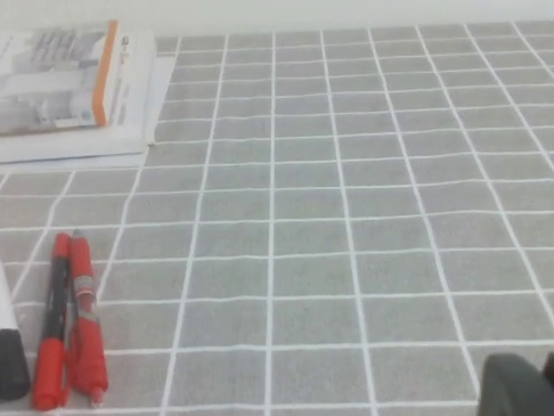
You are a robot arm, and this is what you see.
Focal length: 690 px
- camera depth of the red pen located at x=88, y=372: 12.7 inches
